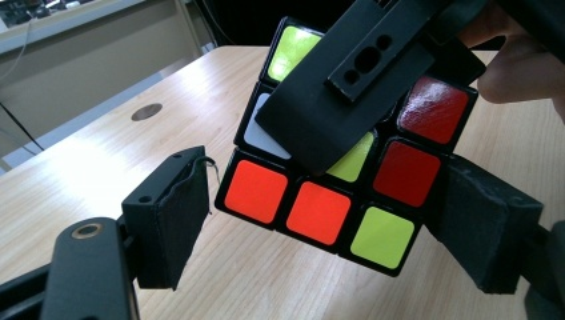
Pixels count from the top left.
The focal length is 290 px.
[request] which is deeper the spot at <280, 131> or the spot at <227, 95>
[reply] the spot at <227, 95>
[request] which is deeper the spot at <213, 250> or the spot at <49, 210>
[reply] the spot at <49, 210>
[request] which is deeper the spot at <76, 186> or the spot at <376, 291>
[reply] the spot at <76, 186>
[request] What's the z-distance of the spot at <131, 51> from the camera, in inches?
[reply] 60.0 inches
